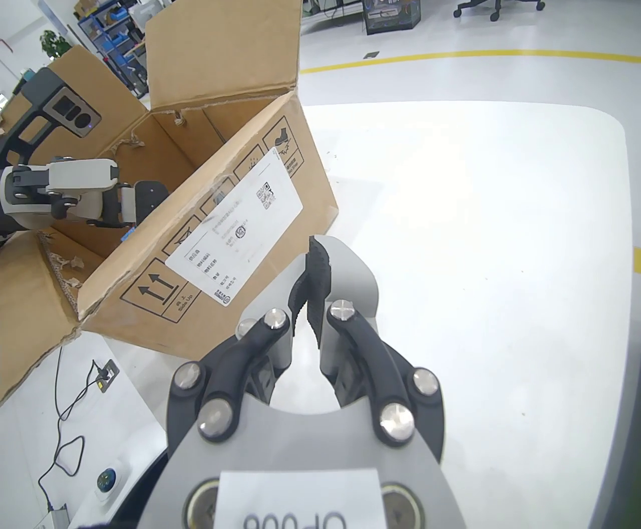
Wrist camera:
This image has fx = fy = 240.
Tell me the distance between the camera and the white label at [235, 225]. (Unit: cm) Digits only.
19.5
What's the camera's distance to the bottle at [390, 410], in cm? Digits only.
Bottle not found.
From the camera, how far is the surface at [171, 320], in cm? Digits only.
17.5
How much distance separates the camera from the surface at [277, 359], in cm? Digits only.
8.3
